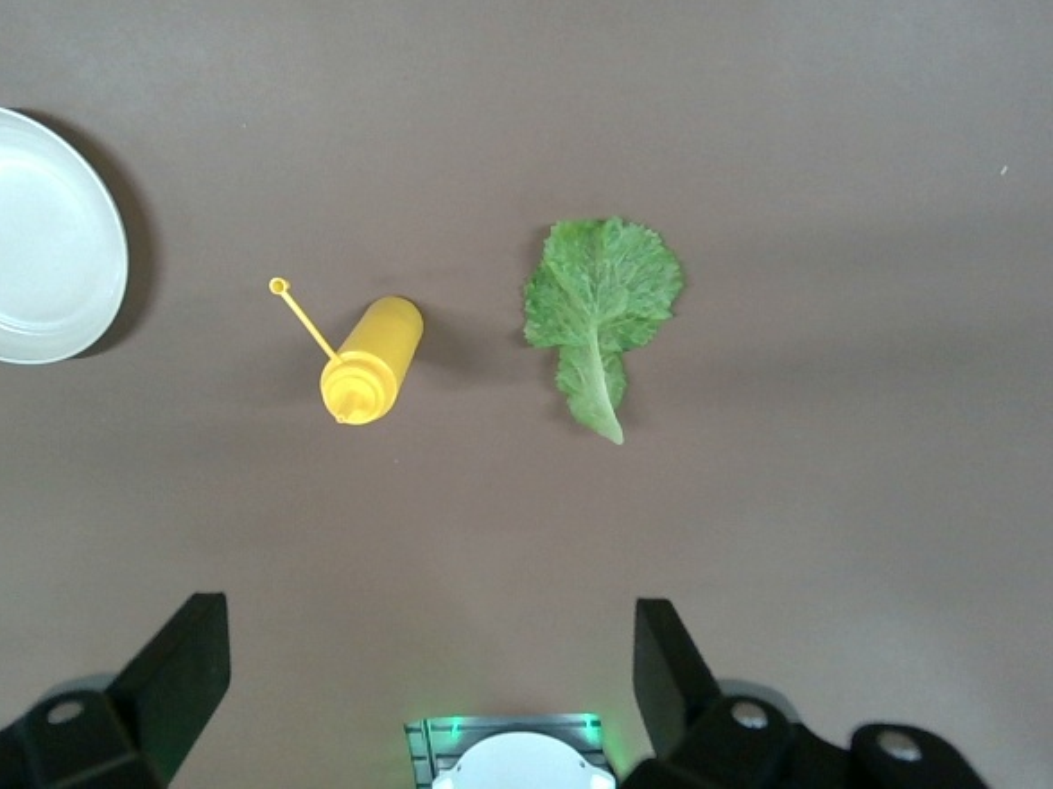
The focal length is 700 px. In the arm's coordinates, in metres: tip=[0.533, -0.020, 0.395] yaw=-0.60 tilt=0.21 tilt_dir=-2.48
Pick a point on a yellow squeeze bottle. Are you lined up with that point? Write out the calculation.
Yellow squeeze bottle: pixel (361, 381)
Where the gripper would land: (495, 281)
Gap right in the image ≈ -0.075 m
Gap up in the image ≈ -0.029 m
Image right, in the arm's axes = (cos(yaw), sin(yaw)) = (cos(-0.60), sin(-0.60)) = (0.825, -0.565)
Image up, in the arm's axes = (-sin(yaw), cos(yaw)) = (0.565, 0.825)
Move = gap right * image right + gap up * image up = -0.075 * (0.825, -0.565) + (-0.029) * (0.565, 0.825) = (-0.078, 0.018) m
Goal = tip + move = (0.533, -0.020) + (-0.078, 0.018) = (0.455, -0.002) m
Length of the move = sqrt((-0.078)^2 + 0.018^2) = 0.080 m
Lined up (within 0.02 m)? 0.080 >= 0.02, so no
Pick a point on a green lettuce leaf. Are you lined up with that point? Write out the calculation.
Green lettuce leaf: pixel (605, 286)
Where the gripper would land: (495, 281)
Gap right in the image ≈ 0.082 m
Gap up in the image ≈ 0.000 m
Image right, in the arm's axes = (cos(yaw), sin(yaw)) = (cos(-0.60), sin(-0.60)) = (0.825, -0.565)
Image up, in the arm's axes = (-sin(yaw), cos(yaw)) = (0.565, 0.825)
Move = gap right * image right + gap up * image up = 0.082 * (0.825, -0.565) + 0.000 * (0.565, 0.825) = (0.068, -0.046) m
Goal = tip + move = (0.533, -0.020) + (0.068, -0.046) = (0.601, -0.066) m
Length of the move = sqrt(0.068^2 + (-0.046)^2) = 0.082 m
Lined up (within 0.02 m)? 0.082 >= 0.02, so no
